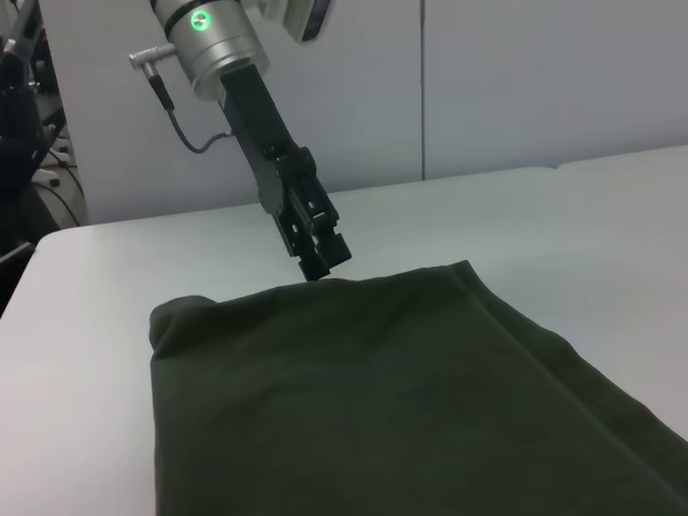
(1) Hey, which is nearer the camera, point (95, 138) or the shirt @ (375, 409)?
A. point (95, 138)
B. the shirt @ (375, 409)
Solution: B. the shirt @ (375, 409)
(2) the depth at point (134, 247)?
A. 38.0 centimeters
B. 189.6 centimeters
C. 65.0 centimeters
D. 111.0 centimeters
Solution: C. 65.0 centimeters
(3) Let me know the depth of point (85, 241).
A. 146.3 centimeters
B. 67.2 centimeters
Solution: B. 67.2 centimeters
(4) How far is the shirt @ (375, 409) away from point (95, 138)?
A. 34.4 centimeters
B. 50.0 centimeters
Solution: B. 50.0 centimeters
(5) Which is closer to where the photo was taken from, point (400, 424) or point (215, 212)?
A. point (215, 212)
B. point (400, 424)
Solution: B. point (400, 424)
(6) Could you estimate how far point (556, 174) is from the camera?
A. 221.0 centimeters
B. 370.9 centimeters
C. 78.4 centimeters
D. 131.6 centimeters
Solution: C. 78.4 centimeters
